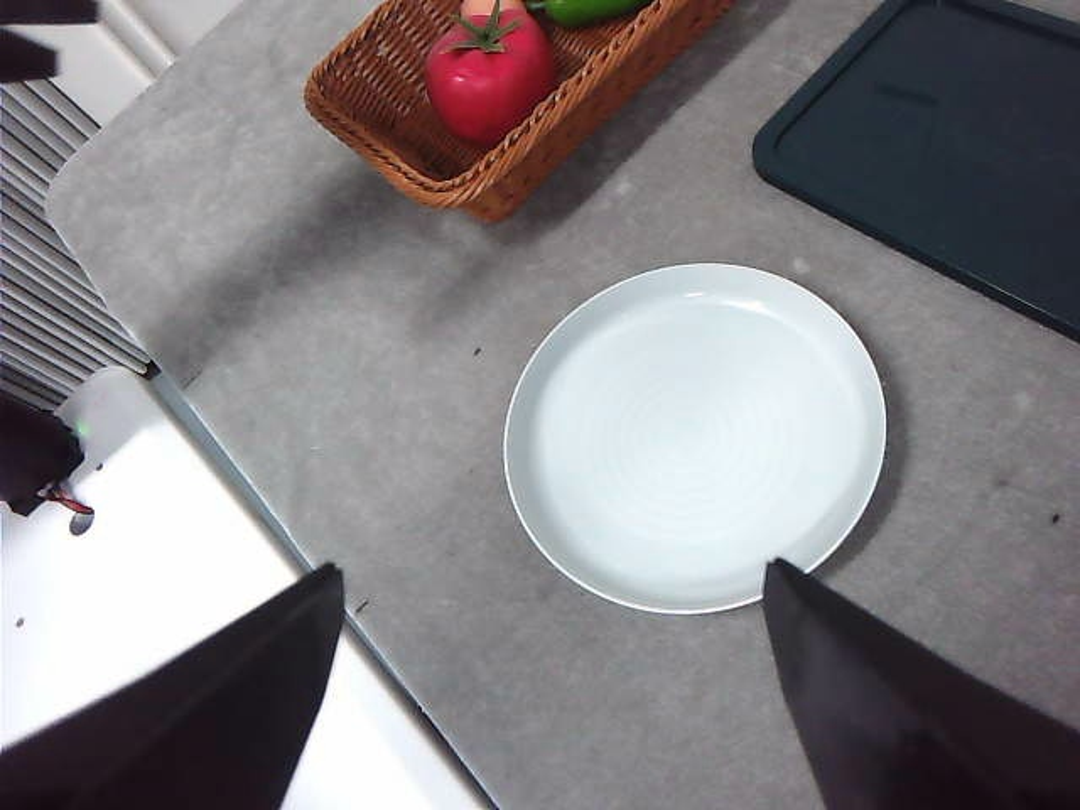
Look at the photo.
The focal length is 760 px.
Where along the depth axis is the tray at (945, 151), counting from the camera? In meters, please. It's 0.41m away.
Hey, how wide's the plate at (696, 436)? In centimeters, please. Best guess: 19cm.
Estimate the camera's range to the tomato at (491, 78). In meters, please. Roughly 0.47m.
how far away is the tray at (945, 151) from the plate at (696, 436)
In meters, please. Estimated: 0.20m.
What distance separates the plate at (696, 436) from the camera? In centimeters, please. Roughly 38cm from the viewpoint.
